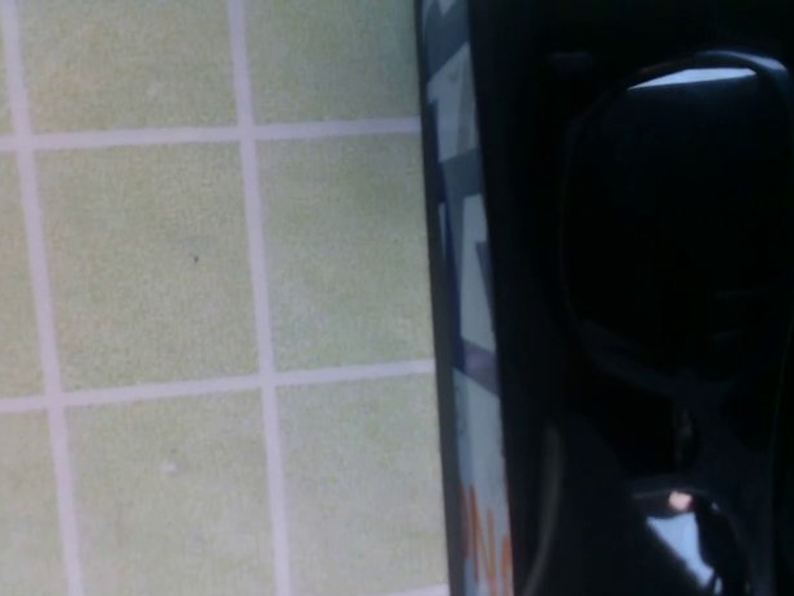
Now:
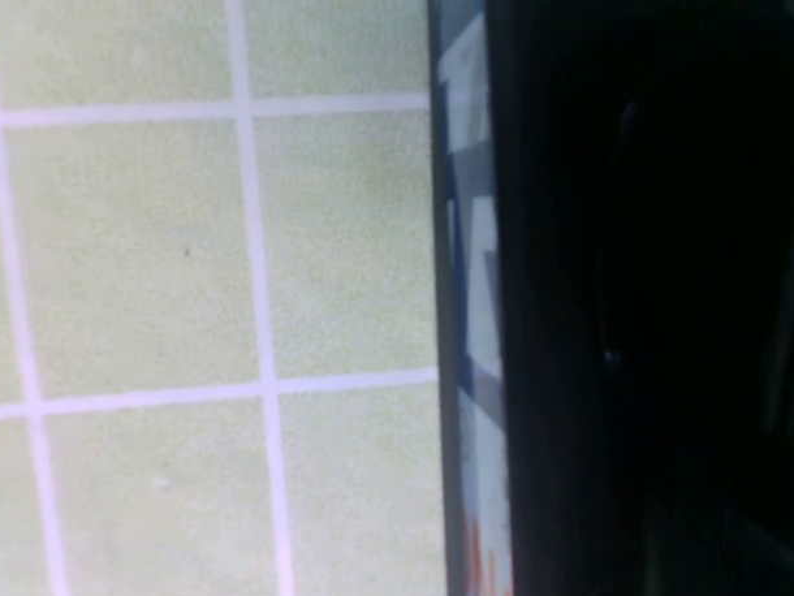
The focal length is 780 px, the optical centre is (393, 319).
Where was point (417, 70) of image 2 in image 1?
[397, 101]
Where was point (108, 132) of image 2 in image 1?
[127, 152]
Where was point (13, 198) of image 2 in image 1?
[41, 211]
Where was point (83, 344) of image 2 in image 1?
[101, 341]
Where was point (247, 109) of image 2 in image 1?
[250, 134]
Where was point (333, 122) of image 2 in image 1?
[325, 145]
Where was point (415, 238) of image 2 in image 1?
[398, 246]
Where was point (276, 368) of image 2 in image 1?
[275, 362]
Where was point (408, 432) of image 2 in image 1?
[392, 420]
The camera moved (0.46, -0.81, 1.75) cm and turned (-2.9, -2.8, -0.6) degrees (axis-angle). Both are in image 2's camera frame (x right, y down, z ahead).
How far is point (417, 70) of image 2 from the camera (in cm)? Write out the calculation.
Same point in image 1: (397, 101)
Lens distortion: small
Without the rotation = (397, 101) rotated by (2.9, 2.8, 0.6) degrees = (438, 58)
Parallax in x = 438 − 417 = 21 px
Pixels from centre = 438 − 393 = 45 px
Depth = (focal length × move right − pixels from centre × move ahead) / parallax = (780 × 0.46 − 45 × 1.75) / 21 = (358.8 − 78.75) / 21 = 280.05 / 21 = 13.3 cm
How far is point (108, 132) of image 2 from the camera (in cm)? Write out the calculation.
Same point in image 1: (127, 152)
Lens distortion: small
Without the rotation = (127, 152) rotated by (2.9, 2.8, 0.6) degrees = (168, 111)
Parallax in x = 168 − 108 = 60 px
Pixels from centre = 168 − 393 = -225 px
Depth = (focal length × move right − pixels from centre × move ahead) / parallax = (780 × 0.46 − (-225) × 1.75) / 60 = (358.8 − (-393.75)) / 60 = 752.55 / 60 = 12.5 cm
